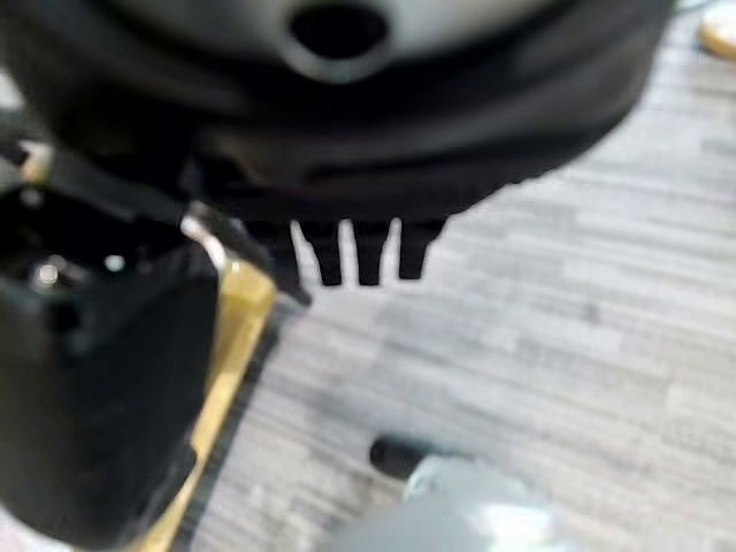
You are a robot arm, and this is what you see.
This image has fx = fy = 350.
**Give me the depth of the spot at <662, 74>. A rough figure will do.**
611 millimeters

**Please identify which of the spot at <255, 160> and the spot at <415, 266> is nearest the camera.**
the spot at <255, 160>

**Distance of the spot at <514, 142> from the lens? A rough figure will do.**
52 millimeters

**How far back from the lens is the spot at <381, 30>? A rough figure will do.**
43 millimeters

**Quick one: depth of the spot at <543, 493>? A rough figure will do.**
460 millimeters

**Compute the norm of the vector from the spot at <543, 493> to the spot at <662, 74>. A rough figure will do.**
741 millimeters

